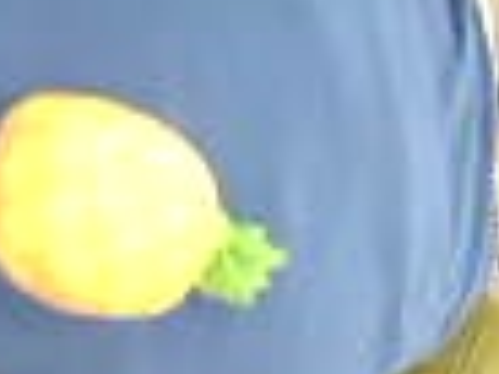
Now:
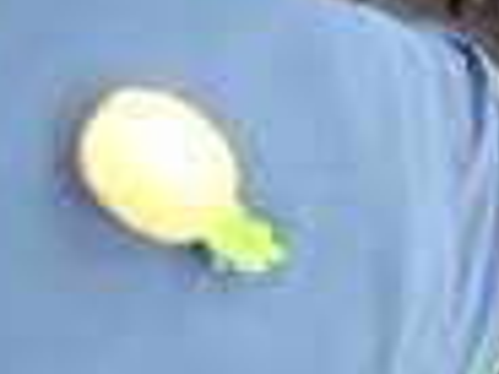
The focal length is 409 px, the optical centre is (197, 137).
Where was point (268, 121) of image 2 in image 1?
[239, 79]
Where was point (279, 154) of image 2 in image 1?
[258, 121]
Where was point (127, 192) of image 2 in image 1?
[69, 291]
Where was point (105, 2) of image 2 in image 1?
out of view
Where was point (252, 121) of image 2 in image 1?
[218, 84]
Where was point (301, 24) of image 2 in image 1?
out of view
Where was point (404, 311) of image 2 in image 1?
[406, 262]
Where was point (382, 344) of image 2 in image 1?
[388, 303]
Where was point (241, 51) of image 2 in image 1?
out of view
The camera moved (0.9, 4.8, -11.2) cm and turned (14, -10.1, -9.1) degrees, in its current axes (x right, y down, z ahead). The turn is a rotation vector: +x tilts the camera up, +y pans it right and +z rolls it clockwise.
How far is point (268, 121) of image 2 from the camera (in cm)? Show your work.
Match in image 1: (239, 79)
Lens distortion: small
With the camera's turn undone = (239, 79) rotated by (-14, 10.1, 9.1) degrees = (315, 193)
Disparity in y = 193 − 121 = 72 px
Pixels from centre = 193 − 137 = 56 px
Depth = (focal length × move down − pixels from centre × move ahead) / disparity = (409 × 4.8 − 56 × (-11.2)) / 72 = (1963.2 − (-627.2)) / 72 = 2590.4 / 72 = 36.0 cm
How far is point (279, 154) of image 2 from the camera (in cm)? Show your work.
Match in image 1: (258, 121)
Lens distortion: small
With the camera's turn undone = (258, 121) rotated by (-14, 10.1, 9.1) degrees = (331, 240)
Disparity in y = 240 − 154 = 86 px
Pixels from centre = 240 − 137 = 103 px
Depth = (focal length × move down − pixels from centre × move ahead) / disparity = (409 × 4.8 − 103 × (-11.2)) / 86 = (1963.2 − (-1153.6)) / 86 = 3116.8 / 86 = 36.2 cm
